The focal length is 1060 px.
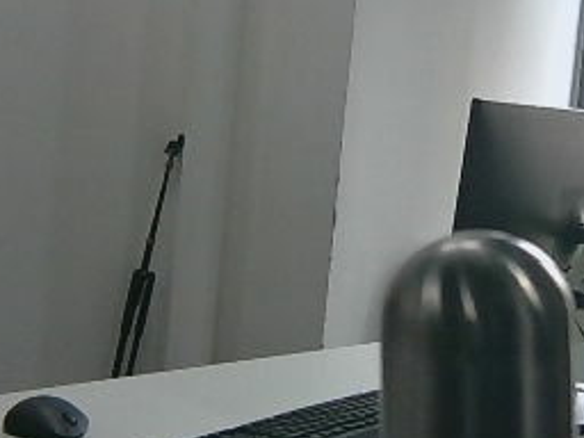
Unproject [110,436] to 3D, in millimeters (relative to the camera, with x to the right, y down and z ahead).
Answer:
(-212, 257, 1302)

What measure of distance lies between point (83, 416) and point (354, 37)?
58.48 inches

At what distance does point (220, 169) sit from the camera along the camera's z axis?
2.871 metres

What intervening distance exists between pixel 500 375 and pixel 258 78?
2.722 meters

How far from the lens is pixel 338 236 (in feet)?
8.665

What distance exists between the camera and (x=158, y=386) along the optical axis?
151.7 cm

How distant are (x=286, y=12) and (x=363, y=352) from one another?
4.032ft

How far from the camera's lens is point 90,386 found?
1.495 metres

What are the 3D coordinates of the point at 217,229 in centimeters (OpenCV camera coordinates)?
(-19.7, 2.6, 289.1)

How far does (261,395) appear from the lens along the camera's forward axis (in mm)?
1506

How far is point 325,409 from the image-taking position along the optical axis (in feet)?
4.566

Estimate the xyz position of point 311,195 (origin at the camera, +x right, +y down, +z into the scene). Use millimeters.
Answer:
(49, -61, 2679)

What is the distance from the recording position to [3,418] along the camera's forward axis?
1.351 meters

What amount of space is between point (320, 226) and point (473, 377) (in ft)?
8.355

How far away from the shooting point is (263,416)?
1.413 meters

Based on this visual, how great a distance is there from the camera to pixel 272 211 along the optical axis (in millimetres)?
2775
